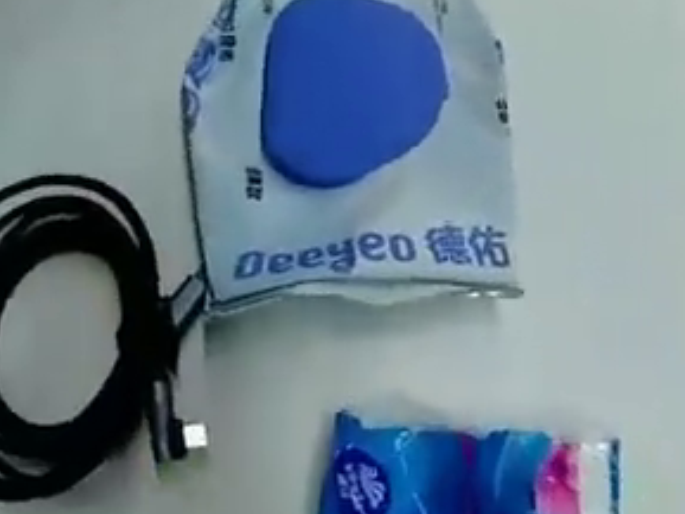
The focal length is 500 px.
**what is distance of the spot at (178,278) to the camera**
From the viewpoint of this photo, the spot at (178,278) is 17.4 cm away.

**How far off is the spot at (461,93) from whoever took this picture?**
Measured from the camera, the spot at (461,93) is 19.8 cm away.

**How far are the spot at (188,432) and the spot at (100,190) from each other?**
The direct distance between the spot at (188,432) and the spot at (100,190) works out to 9.2 cm.

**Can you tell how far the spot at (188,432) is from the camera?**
The spot at (188,432) has a depth from the camera of 14.7 cm.

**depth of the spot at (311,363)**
The depth at the spot at (311,363) is 16.2 cm.

